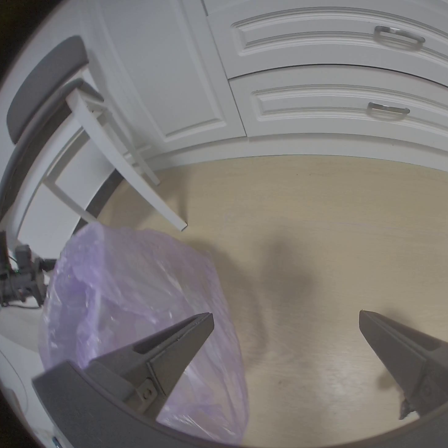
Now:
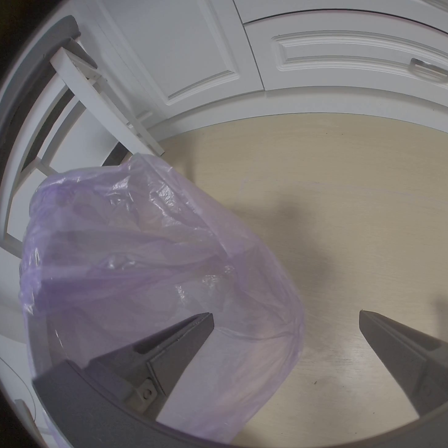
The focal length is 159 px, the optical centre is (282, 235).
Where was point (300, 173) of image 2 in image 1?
[272, 210]
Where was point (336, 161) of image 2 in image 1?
[302, 199]
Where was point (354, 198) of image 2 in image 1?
[314, 230]
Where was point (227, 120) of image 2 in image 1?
[216, 158]
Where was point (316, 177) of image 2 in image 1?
[284, 213]
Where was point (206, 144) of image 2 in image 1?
[197, 180]
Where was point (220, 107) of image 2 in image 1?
[210, 148]
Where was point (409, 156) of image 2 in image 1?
[366, 190]
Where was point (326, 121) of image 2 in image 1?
[298, 162]
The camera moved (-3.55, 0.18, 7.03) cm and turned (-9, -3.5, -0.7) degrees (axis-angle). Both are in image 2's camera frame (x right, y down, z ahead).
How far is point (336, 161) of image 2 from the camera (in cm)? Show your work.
In image 1: (302, 199)
Lens distortion: too large to triangulate
Depth ≈ 29.5 cm
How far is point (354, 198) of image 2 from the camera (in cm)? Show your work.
In image 1: (314, 230)
Lens distortion: too large to triangulate
Depth ≈ 25.8 cm
